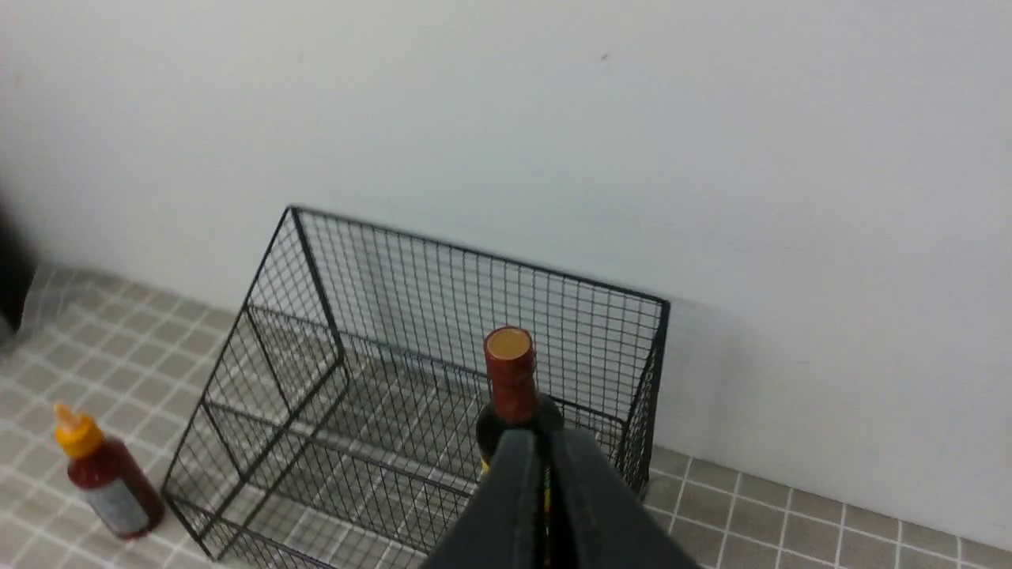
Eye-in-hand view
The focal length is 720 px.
(1) What's the overall length of the sauce bottle @ (103,471) in cm? No need to be exact.
Solution: 16 centimeters
(2) What is the distance between the camera and the sauce bottle @ (103,471) in cm? No need to be exact.
Solution: 67 centimeters
